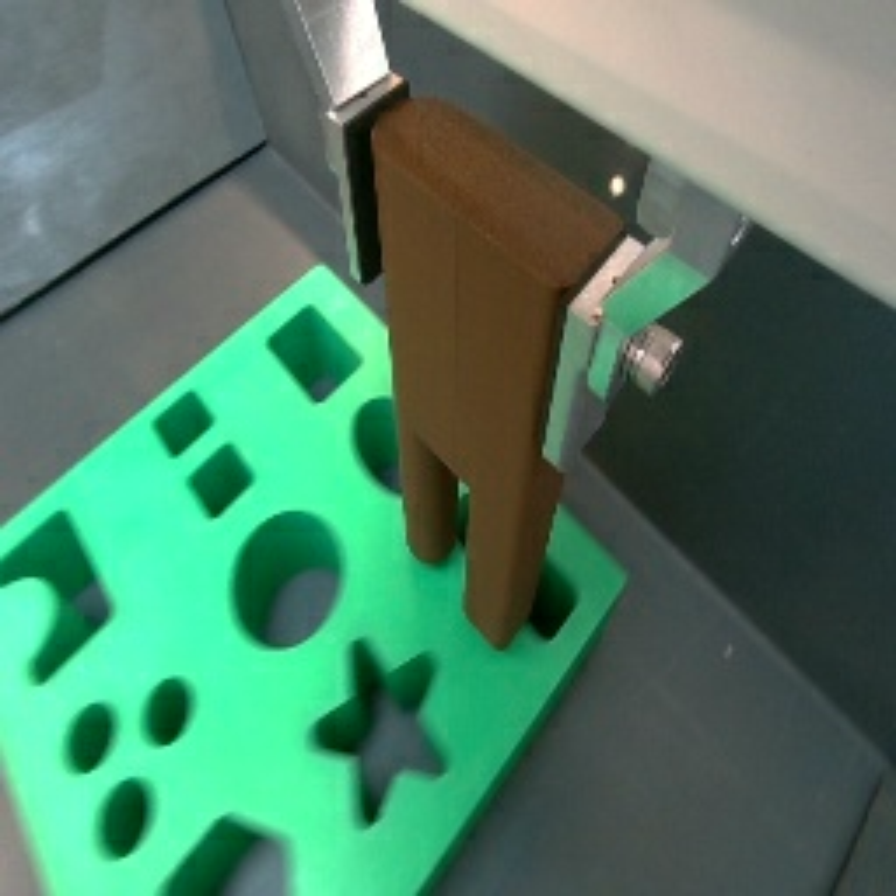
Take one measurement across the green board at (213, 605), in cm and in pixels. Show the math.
Real size ≈ 23.7 cm
Edge pixels: (77, 465), (451, 849)
Size in pixels = √((451 - 77)² + (849 - 465)²) = 536 px
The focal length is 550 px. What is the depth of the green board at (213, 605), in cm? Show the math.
Distance = focal length · real size / size in pixels = 550 · 23.7 / 536 = 24.3 cm
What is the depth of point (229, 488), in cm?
30.5
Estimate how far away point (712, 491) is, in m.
0.28
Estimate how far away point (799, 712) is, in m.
0.27
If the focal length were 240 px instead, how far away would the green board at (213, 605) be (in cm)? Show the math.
Distance = focal length · real size / size in pixels = 240 · 23.7 / 536 = 10.6 cm
